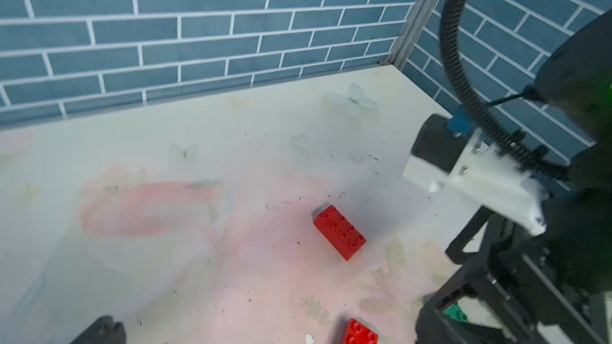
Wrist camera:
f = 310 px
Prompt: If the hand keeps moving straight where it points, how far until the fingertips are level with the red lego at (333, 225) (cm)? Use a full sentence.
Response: Projected onto the approach axis, the distance from the fingertips to the red lego at (333, 225) comes to 25.2 cm.

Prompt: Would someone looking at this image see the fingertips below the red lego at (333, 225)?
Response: Yes.

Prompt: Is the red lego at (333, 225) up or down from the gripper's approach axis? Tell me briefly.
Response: It's down.

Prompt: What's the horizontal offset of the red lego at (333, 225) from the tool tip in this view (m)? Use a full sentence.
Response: The TCP must translate sideways to align with the red lego at (333, 225), by 0.083 m right.

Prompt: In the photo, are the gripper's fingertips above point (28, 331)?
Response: Yes.

